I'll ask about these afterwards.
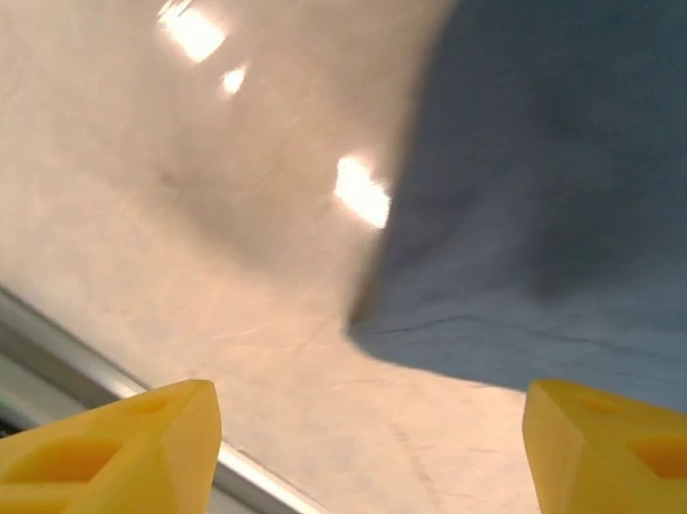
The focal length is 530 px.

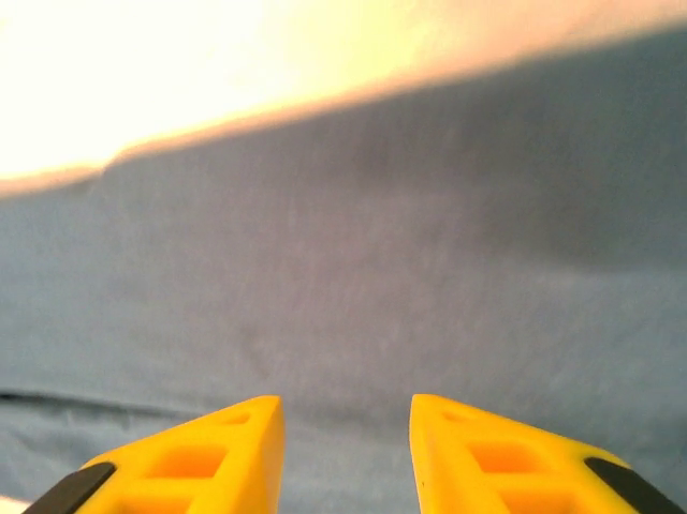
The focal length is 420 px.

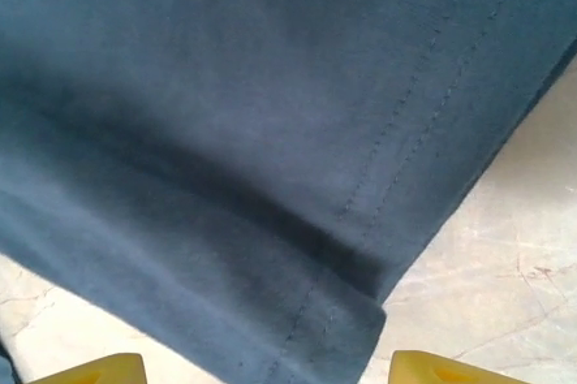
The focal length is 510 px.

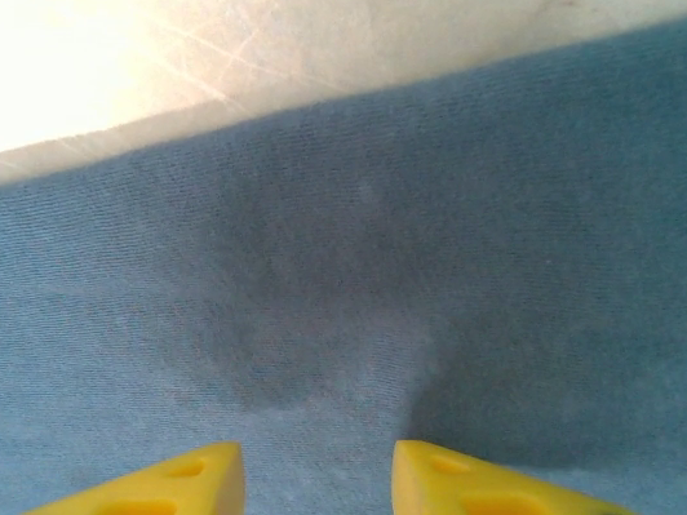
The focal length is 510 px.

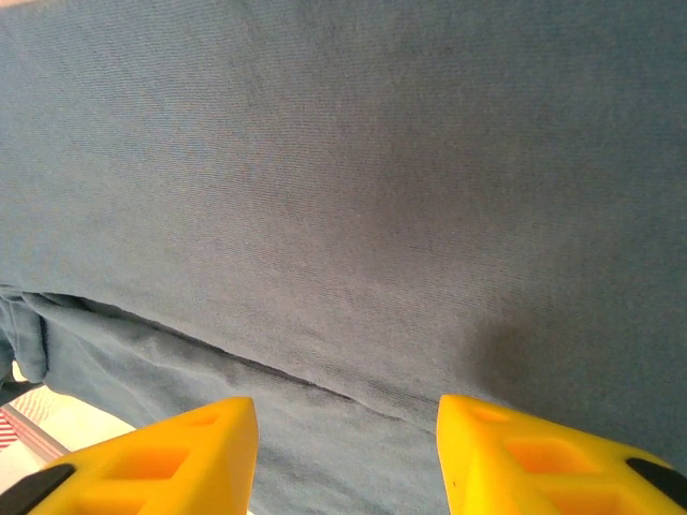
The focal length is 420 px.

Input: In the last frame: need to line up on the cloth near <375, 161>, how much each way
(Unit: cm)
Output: 0.6 centimetres right / 5.2 centimetres up
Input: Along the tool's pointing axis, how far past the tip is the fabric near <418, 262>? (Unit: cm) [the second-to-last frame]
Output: 0.8 centimetres
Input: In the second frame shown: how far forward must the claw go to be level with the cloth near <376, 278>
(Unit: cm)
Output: 5.4 centimetres
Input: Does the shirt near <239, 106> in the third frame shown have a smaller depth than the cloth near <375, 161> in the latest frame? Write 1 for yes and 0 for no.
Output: 0
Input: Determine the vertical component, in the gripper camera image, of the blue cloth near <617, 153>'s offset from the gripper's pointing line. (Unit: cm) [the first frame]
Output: 4.0 centimetres up
